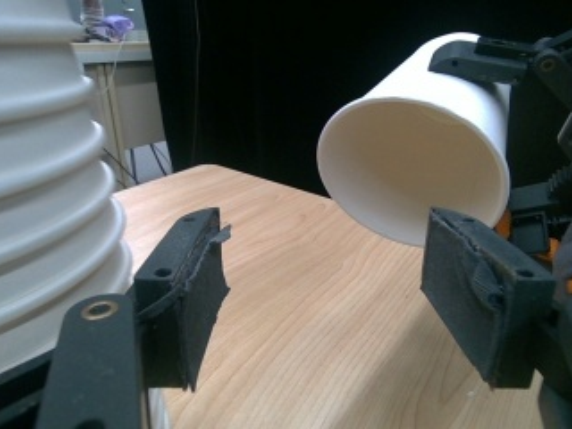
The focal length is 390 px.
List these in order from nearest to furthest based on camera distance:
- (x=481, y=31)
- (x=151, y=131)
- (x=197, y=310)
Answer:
(x=197, y=310) < (x=481, y=31) < (x=151, y=131)

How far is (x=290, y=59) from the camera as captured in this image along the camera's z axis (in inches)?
49.81

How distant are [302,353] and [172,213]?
269 mm

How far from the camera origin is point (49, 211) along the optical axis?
8.5 centimetres

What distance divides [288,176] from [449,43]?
127.2 centimetres

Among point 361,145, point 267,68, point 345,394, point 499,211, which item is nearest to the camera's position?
point 499,211

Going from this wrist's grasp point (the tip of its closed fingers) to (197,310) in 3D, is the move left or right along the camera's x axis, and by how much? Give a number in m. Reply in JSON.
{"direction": "left", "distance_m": 0.027}

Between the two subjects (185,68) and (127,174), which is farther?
(127,174)

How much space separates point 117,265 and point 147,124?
167.4 cm

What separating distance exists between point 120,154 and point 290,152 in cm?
73.5

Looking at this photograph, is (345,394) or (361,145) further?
(345,394)

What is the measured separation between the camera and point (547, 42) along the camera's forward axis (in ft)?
0.54

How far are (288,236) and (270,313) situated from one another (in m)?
0.13

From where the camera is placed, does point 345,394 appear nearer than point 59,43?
No

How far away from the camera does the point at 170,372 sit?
2.93 inches

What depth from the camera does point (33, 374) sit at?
61 millimetres

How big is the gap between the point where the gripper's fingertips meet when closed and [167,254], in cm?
4.7

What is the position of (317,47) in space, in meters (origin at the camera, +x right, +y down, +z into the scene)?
(0.095, -0.510, 1.181)

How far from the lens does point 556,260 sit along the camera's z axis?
16.7cm

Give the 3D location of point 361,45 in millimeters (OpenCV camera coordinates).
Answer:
(212, -473, 1085)

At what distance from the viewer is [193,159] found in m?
1.53

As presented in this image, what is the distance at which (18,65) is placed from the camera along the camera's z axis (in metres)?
0.08

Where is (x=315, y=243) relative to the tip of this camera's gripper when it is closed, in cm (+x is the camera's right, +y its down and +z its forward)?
(2.3, 2.4, 30.3)

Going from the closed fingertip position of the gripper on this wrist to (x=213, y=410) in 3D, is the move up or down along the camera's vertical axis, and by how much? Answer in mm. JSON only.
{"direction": "down", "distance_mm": 112}

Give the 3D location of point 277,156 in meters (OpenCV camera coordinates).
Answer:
(-0.031, -0.218, 1.456)

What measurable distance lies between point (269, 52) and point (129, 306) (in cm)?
137.4

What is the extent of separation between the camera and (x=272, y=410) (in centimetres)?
23.6
